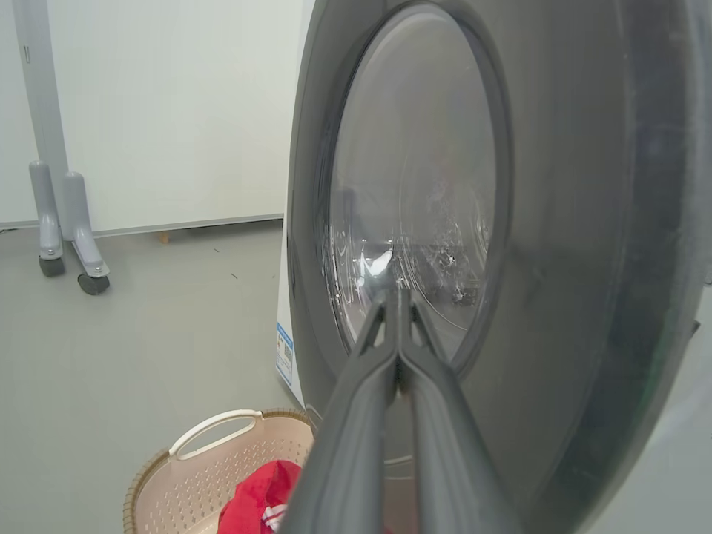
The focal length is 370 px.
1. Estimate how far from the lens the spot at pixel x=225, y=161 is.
1138 millimetres
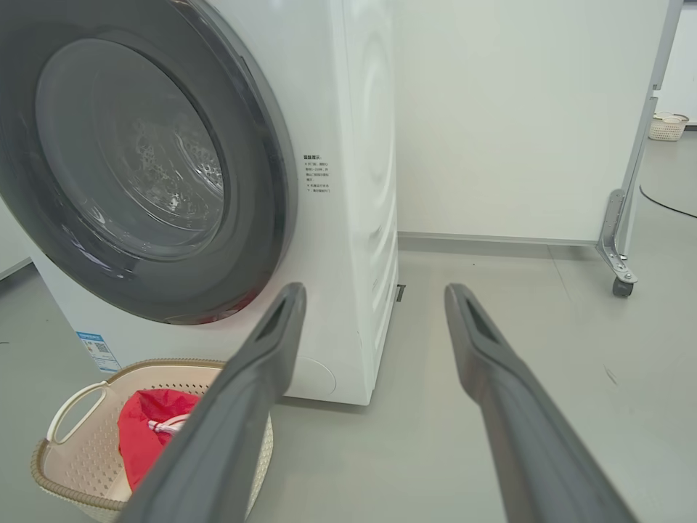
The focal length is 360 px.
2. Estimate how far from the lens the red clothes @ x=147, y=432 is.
496 millimetres
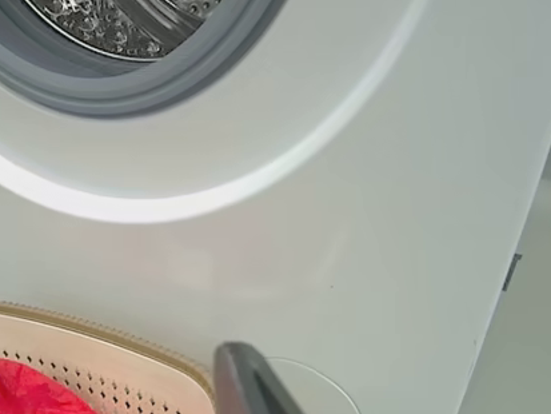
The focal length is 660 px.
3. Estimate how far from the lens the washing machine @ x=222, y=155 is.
474 millimetres
